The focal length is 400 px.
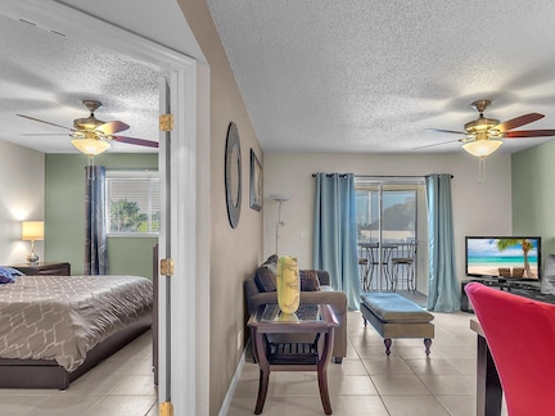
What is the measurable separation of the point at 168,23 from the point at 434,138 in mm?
4383

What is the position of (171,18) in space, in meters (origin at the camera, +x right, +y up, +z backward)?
(-0.46, 0.83, -1.82)

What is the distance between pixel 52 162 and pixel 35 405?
15.4ft

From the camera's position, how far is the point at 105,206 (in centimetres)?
654

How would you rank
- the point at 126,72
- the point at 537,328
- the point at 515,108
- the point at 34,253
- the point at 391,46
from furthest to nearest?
the point at 34,253 → the point at 515,108 → the point at 126,72 → the point at 391,46 → the point at 537,328

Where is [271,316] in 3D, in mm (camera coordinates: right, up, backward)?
(-39, -789, -2833)

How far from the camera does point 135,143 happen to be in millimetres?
4445

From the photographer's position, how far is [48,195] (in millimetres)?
6554

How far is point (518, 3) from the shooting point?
226 cm

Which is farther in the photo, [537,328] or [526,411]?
[526,411]

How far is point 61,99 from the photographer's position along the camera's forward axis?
411 cm

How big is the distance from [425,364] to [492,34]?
9.18ft

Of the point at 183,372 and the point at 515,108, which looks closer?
the point at 183,372

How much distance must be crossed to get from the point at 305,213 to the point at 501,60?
12.8 feet

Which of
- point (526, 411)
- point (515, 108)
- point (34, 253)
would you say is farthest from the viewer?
point (34, 253)

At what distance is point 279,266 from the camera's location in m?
2.97

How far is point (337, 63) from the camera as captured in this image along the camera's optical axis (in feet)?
10.2

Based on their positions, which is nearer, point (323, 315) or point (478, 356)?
point (478, 356)

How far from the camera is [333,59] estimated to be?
3052 mm

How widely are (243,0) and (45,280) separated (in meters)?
3.81

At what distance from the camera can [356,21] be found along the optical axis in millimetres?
2497

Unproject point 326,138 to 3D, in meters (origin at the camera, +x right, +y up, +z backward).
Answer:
(0.68, 0.94, -5.46)

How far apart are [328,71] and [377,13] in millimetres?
880
